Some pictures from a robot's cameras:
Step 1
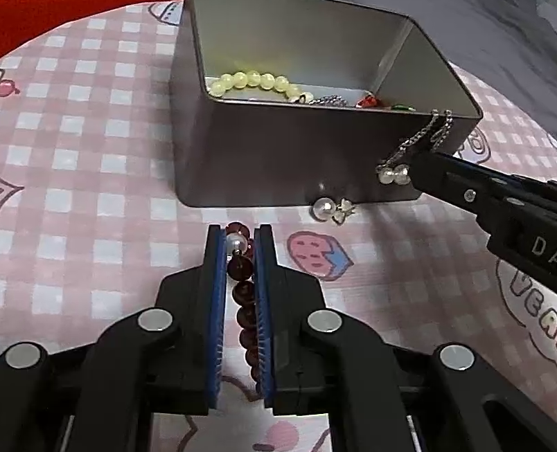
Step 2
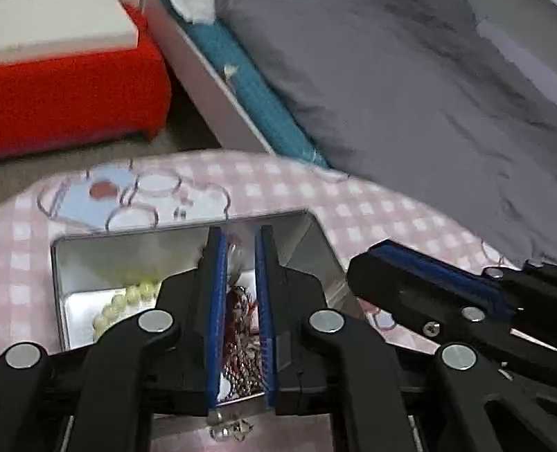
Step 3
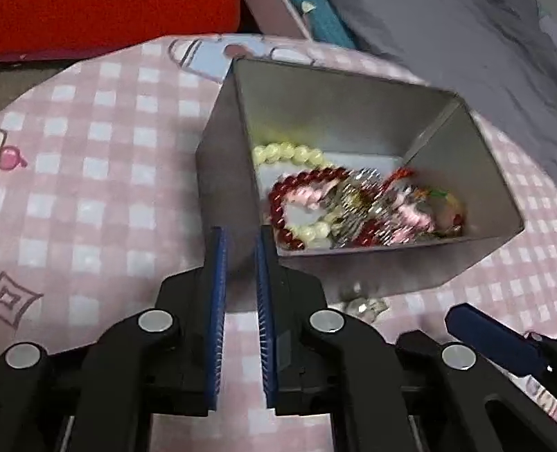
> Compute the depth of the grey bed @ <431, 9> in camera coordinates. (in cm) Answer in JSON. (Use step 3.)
{"result_cm": 93.2}
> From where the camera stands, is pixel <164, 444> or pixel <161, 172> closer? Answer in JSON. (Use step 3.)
{"result": "pixel <164, 444>"}
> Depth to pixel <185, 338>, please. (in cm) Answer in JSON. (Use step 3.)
{"result_cm": 8.3}
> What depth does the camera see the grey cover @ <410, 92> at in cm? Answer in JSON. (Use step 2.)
{"result_cm": 93.2}
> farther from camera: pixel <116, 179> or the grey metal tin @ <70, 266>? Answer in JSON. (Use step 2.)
{"result": "pixel <116, 179>"}
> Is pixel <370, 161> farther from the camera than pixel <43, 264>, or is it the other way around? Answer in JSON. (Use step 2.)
{"result": "pixel <370, 161>"}
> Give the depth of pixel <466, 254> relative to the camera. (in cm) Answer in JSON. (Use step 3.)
{"result_cm": 19.4}
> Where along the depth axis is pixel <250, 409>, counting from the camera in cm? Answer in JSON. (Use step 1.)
{"result_cm": 15.6}
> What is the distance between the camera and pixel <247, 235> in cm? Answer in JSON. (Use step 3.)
{"result_cm": 15.3}
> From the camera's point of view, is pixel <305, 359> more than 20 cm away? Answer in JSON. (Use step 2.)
{"result": false}
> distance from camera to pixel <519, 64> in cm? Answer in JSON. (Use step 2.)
{"result_cm": 140.9}
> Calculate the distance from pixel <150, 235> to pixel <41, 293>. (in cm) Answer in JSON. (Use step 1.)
{"result_cm": 5.5}
